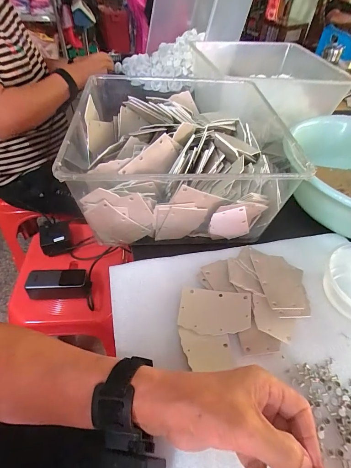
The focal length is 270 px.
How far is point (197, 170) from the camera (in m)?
0.38
